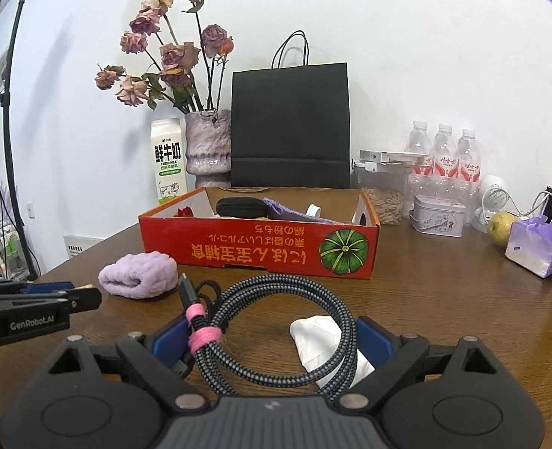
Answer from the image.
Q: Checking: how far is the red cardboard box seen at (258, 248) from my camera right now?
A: Approx. 34.2 cm
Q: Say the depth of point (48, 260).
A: Approx. 117.7 cm
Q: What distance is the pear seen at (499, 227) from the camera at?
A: Approx. 40.2 cm
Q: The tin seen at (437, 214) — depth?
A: Approx. 47.3 cm
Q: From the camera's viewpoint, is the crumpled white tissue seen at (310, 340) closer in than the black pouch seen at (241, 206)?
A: Yes
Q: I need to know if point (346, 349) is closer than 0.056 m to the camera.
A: No
